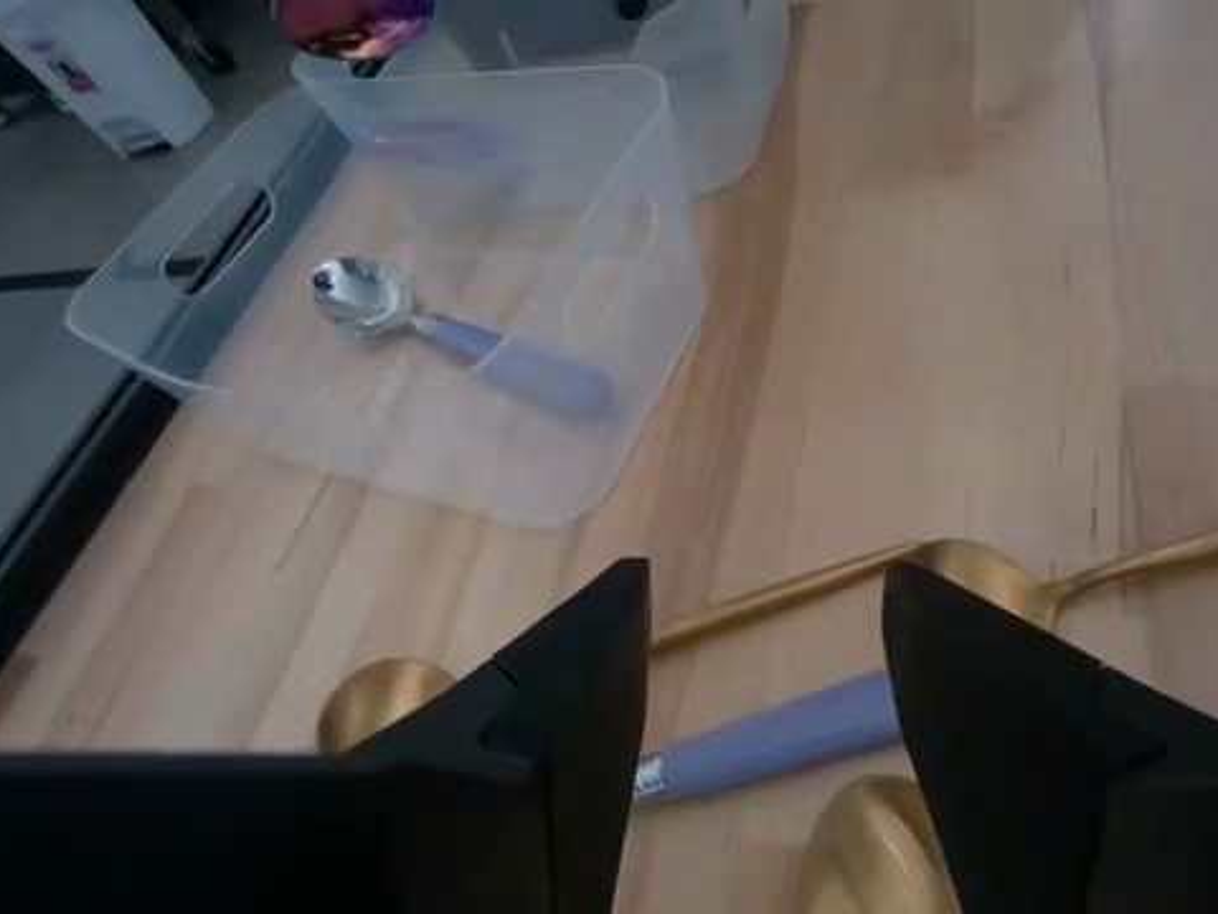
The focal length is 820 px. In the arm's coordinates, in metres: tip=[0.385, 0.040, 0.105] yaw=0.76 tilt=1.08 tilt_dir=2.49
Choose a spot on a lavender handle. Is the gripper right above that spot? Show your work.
Lavender handle: at (833, 724)
Spot straight below the gripper: (875, 828)
Offset right in the image ≈ -0.008 m
Offset up in the image ≈ 0.027 m
Image right, in the arm's axes = (cos(yaw), sin(yaw)) = (cos(0.76), sin(0.76)) = (0.725, 0.689)
Image up, in the arm's axes = (-sin(yaw), cos(yaw)) = (-0.689, 0.725)
Move = offset right × image right + offset up × image up = -0.008 × (0.725, 0.689) + 0.027 × (-0.689, 0.725) = (-0.024, 0.014) m
Target = tip + move = (0.385, 0.040) + (-0.024, 0.014) = (0.361, 0.054) m
Length of the move = √((-0.024)² + 0.014²) = 0.028 m
Lined up (within 0.02 m)? 0.028 ≥ 0.02, so no
